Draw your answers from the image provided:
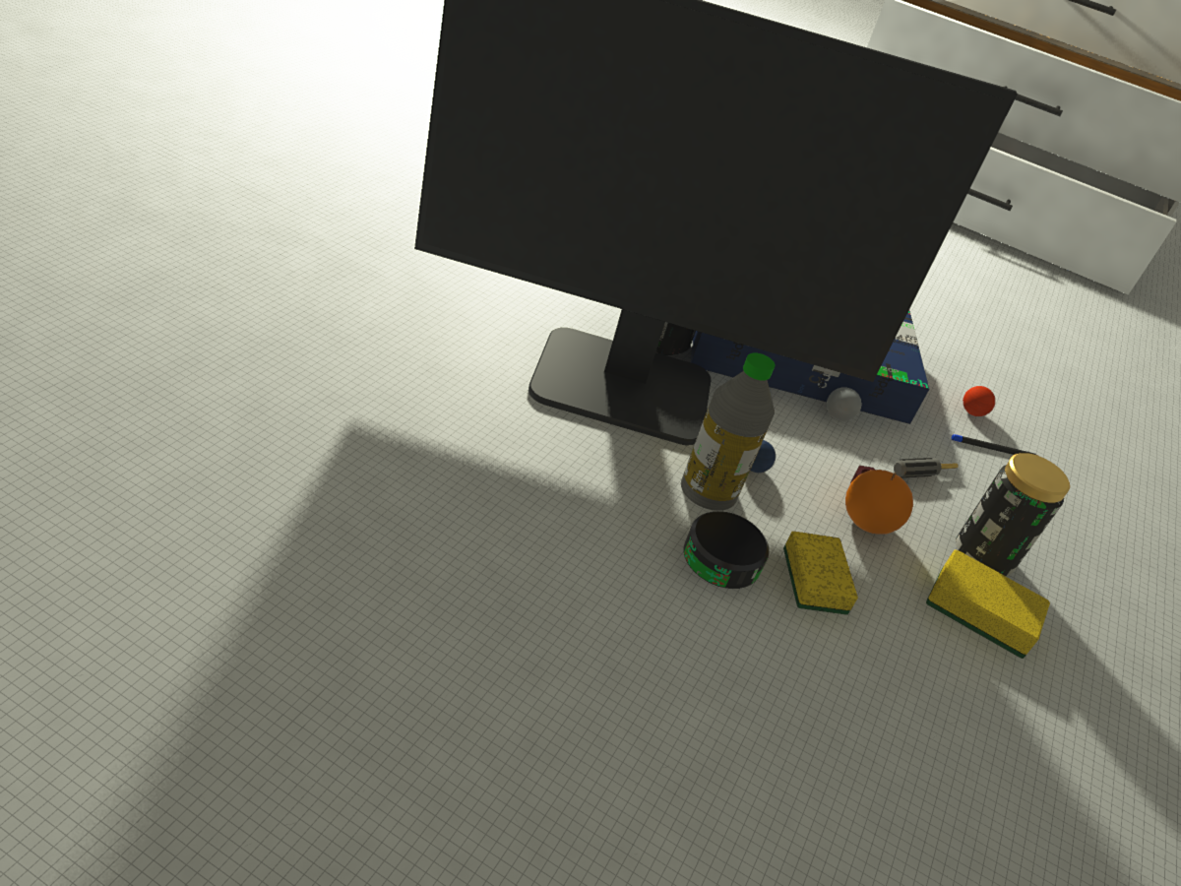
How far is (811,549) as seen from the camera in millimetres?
1030

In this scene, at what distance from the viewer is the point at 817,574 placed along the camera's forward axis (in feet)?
3.290

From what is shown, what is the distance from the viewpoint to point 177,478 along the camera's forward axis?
3.112 ft

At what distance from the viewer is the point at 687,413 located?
120.0cm

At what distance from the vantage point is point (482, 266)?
3.803 feet

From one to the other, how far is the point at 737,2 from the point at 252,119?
69.74 inches

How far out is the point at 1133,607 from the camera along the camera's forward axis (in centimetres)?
111.9

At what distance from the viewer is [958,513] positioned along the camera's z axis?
118.3 cm

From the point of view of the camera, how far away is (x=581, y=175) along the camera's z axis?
1.069m

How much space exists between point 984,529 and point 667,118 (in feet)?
1.856

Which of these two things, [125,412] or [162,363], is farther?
[162,363]

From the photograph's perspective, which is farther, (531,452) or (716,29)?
(531,452)

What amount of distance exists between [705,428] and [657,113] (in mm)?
334

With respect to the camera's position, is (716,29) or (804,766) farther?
(716,29)

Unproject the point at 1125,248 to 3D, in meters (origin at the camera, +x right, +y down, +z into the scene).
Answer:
(0.966, -0.351, 1.756)

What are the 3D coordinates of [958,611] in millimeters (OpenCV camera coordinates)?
(389, 179, 1029)

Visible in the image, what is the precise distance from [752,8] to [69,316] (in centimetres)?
231.5

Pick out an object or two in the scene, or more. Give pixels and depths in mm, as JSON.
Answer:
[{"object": "ball", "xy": [843, 404], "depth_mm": 1251}, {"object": "sponge", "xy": [989, 603], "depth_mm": 1019}]
